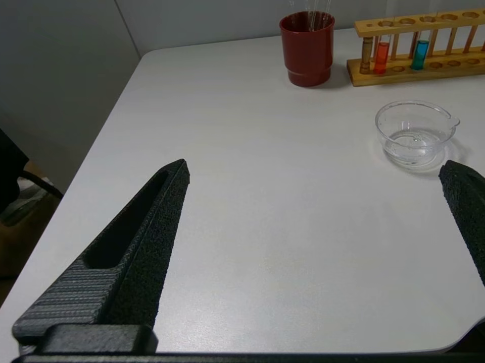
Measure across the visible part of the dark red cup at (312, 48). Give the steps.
True size ≈ 7.3 cm
Opposite edges: (283, 48), (332, 48)
Size in pixels = 332 - 283 = 49 px
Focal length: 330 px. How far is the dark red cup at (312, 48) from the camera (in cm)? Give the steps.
Distance = focal length · true size / size in pixels = 330 · 7.3 / 49 = 49.2 cm
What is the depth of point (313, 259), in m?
0.309
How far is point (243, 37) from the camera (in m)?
0.664
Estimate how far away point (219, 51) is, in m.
0.620
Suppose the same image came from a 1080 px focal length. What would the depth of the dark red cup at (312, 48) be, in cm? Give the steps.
Distance = focal length · true size / size in pixels = 1080 · 7.3 / 49 = 160.9 cm
